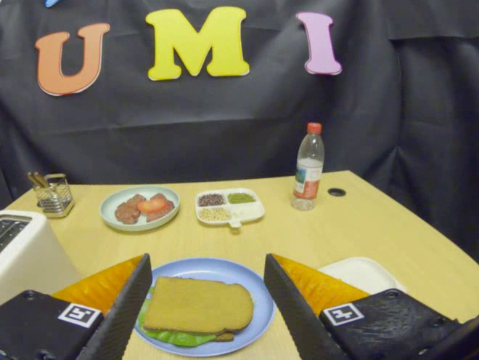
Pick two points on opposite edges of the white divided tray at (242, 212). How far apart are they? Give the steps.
Physical size ≈ 16.0 cm
Edges: (195, 211), (262, 205)
Size in the image = sqrt((262 - 195)^2 + (211 - 205)^2) = 67 px
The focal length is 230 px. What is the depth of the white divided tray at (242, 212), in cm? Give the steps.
Depth = focal length * physical size / size in the image = 230 * 16.0 / 67 = 54.9 cm
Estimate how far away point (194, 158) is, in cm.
82.3
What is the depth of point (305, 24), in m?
0.695
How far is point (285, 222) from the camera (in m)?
0.481
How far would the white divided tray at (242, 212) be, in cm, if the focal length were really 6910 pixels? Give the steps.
Depth = focal length * physical size / size in the image = 6910 * 16.0 / 67 = 1650.1 cm
